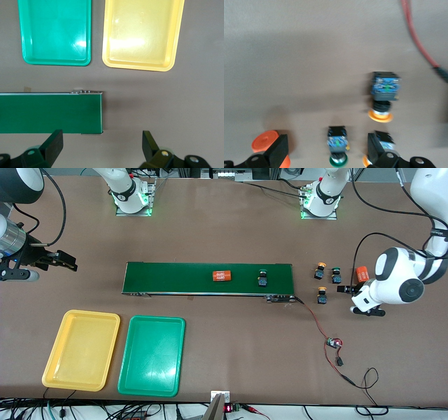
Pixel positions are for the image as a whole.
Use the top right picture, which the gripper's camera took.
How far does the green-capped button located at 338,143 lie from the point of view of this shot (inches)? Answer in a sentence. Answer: It's about 9.7 inches away.
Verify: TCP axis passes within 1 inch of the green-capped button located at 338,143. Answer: no
